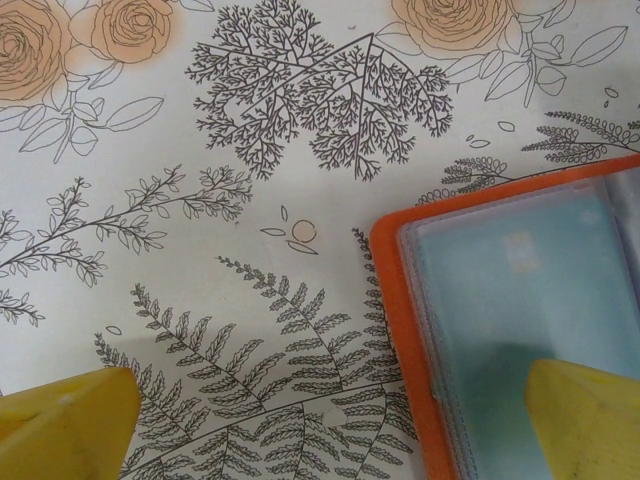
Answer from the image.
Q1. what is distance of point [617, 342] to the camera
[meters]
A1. About 0.111 m from the camera.

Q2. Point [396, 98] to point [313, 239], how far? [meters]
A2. Straight line: 0.052 m.

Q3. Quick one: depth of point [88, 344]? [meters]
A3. Roughly 0.123 m.

